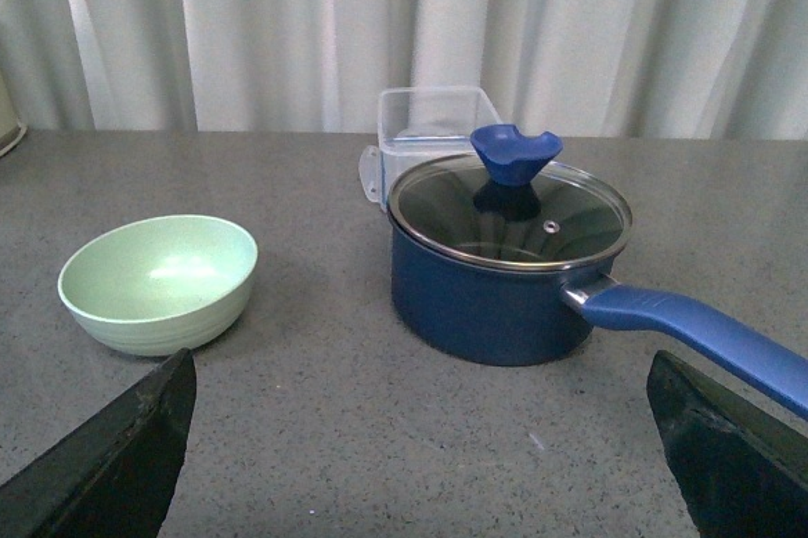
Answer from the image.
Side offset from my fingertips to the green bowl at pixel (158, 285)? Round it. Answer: Estimate: 17 centimeters left.
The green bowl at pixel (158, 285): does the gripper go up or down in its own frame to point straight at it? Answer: Move the gripper down.
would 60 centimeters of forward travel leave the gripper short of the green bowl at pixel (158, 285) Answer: no
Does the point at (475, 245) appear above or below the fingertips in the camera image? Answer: The point at (475, 245) appears above the fingertips in the camera image.
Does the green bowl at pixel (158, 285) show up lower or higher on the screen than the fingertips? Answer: The green bowl at pixel (158, 285) is higher in the camera image.
